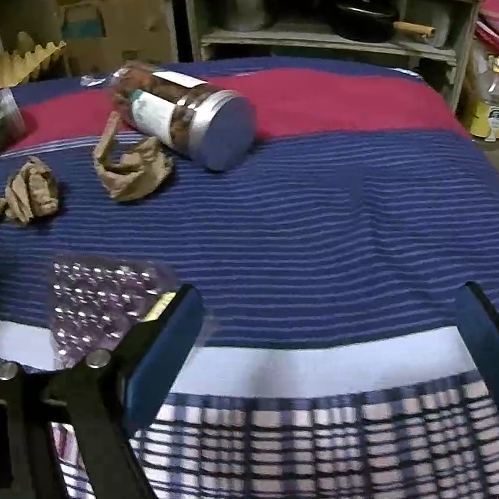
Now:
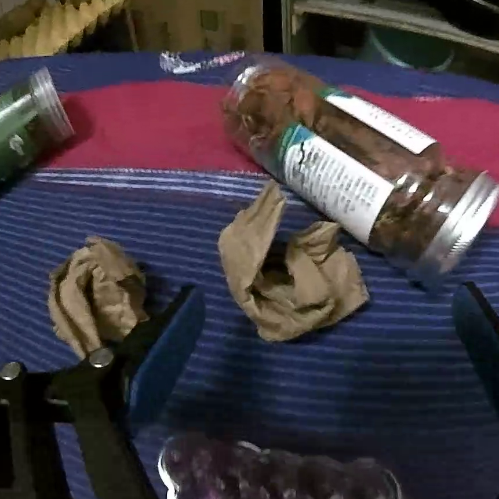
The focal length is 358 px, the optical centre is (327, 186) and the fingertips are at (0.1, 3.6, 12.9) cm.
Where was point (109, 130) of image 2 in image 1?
[47, 124]
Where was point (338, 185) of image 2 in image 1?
[153, 114]
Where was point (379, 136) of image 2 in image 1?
[177, 85]
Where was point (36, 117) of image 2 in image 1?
[2, 118]
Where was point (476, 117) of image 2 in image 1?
[277, 79]
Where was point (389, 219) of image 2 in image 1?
[178, 126]
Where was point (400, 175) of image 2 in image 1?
[179, 100]
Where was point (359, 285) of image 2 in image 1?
[165, 166]
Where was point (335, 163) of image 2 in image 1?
[152, 103]
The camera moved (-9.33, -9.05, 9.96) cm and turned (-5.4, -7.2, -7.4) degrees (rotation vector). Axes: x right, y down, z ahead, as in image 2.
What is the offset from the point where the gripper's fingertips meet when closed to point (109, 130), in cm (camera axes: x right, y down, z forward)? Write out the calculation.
Same point in image 1: (47, 124)
Lens distortion: too large to triangulate
Depth ≈ 21.8 cm
Right of the camera ≈ -15.5 cm
Down from the camera ≈ -3.9 cm
Offset = (right, down, depth) - fingertips = (-15.5, -3.9, 21.8) - (0.1, 3.6, 12.9) = (-15.6, -7.5, 8.9) cm
Between the fingers? no
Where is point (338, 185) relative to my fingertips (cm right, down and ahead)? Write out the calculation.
Same point in image 1: (153, 114)
Lens distortion: too large to triangulate
Depth ≈ 14.8 cm
Right of the camera = (x - centre x) · depth / focal length = (338 - 327) · 14.8 / 358 = 0.5 cm
Down from the camera = (y - centre y) · depth / focal length = (185 - 186) · 14.8 / 358 = 0.0 cm
Offset = (right, down, depth) - fingertips = (0.5, 0.0, 14.8) - (0.1, 3.6, 12.9) = (0.4, -3.6, 1.9) cm
Between the fingers? no
